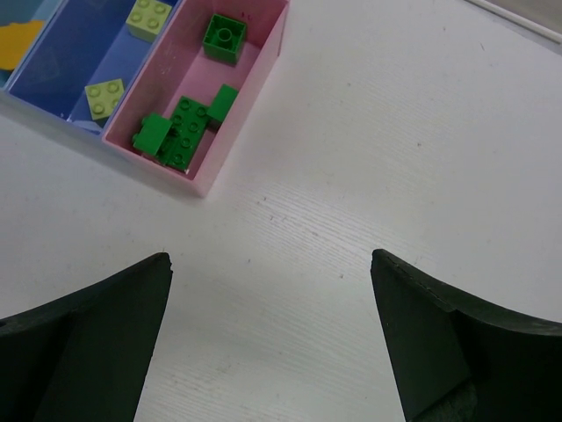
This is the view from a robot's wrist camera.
> From the viewpoint of someone looking out from the camera, is the lime brick at (147, 18) on their left or right?
left
> Pulling the lime brick at (147, 18) to centre it in the picture: is the trailing edge its right or left side?
left
